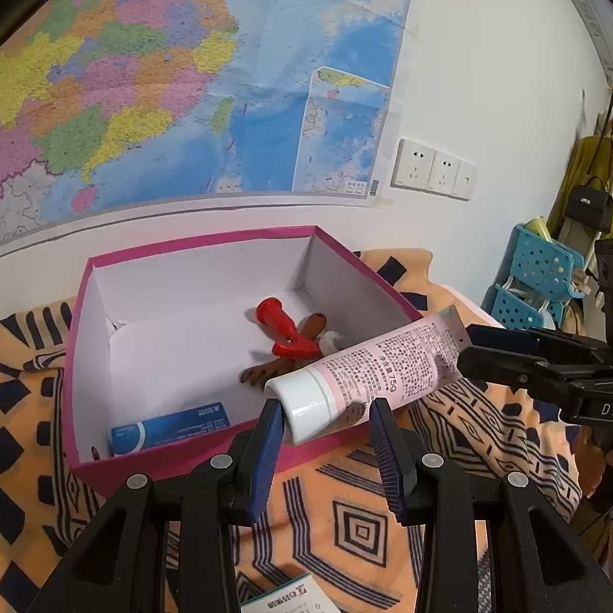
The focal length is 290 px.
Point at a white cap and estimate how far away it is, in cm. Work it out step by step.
Pixel: (307, 407)
Endpoints: (286, 374), (316, 435)
Apparent size = √((316 - 286)² + (435 - 374)²) = 68 px
Real size ≈ 2.9 cm
Distance = focal length · real size / apparent size = 290 · 2.9 / 68 = 12.4 cm
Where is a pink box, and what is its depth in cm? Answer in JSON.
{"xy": [165, 333], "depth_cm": 31.2}
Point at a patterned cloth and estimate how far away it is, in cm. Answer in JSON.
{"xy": [333, 494], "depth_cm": 21.7}
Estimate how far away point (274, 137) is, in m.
0.298
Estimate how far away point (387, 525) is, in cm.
20.0
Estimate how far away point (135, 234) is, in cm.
28.1
